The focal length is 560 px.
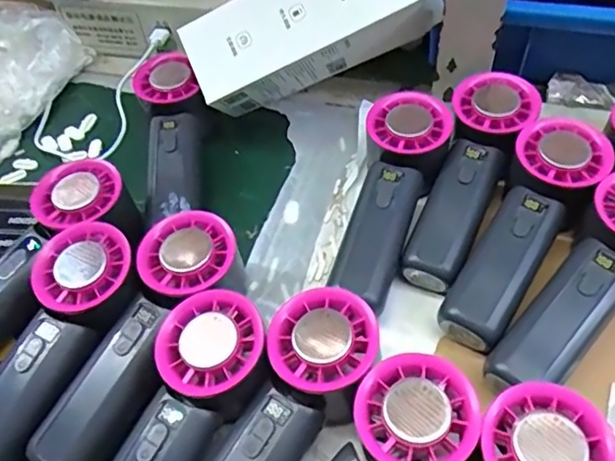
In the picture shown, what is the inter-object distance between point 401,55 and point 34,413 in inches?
16.25

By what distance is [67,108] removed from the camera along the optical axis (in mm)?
495

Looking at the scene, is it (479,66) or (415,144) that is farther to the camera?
(479,66)

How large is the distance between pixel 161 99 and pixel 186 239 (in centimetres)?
14.3

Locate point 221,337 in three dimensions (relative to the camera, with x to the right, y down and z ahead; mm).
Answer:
(-44, 55, 291)

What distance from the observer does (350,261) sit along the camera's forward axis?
33.9 cm

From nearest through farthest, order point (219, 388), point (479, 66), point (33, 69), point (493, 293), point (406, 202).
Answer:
point (219, 388)
point (493, 293)
point (406, 202)
point (479, 66)
point (33, 69)

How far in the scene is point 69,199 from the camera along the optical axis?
35.8 centimetres

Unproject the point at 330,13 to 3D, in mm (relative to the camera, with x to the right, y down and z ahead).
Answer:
(16, -151, 392)

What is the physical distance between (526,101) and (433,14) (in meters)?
0.096

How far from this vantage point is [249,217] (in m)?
0.401

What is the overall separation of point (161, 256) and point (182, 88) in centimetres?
15.4

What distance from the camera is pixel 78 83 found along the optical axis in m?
0.516

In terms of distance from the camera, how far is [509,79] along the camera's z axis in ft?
1.284

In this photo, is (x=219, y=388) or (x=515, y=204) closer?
(x=219, y=388)

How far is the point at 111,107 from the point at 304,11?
0.657 ft

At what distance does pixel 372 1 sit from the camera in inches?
15.43

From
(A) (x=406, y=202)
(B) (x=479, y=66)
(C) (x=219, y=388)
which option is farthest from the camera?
(B) (x=479, y=66)

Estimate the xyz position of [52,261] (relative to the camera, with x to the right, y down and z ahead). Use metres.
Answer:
(-0.149, 0.018, 0.330)

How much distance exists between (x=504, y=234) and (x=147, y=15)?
0.352 m

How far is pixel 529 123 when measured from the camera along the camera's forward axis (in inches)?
14.54

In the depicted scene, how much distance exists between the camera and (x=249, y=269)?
0.377 metres

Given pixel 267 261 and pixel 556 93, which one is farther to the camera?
pixel 556 93
